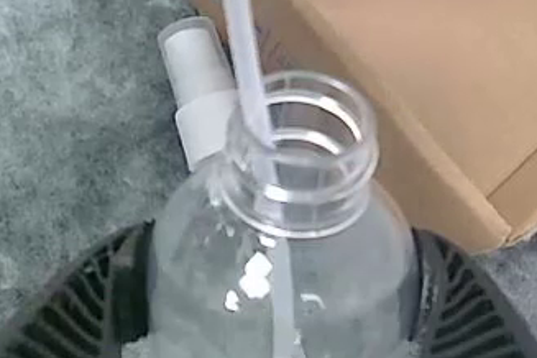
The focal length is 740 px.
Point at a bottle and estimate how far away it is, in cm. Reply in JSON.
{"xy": [299, 206], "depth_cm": 11.0}
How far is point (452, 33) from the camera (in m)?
0.257
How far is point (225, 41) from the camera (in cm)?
23.3
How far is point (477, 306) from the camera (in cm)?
11.0
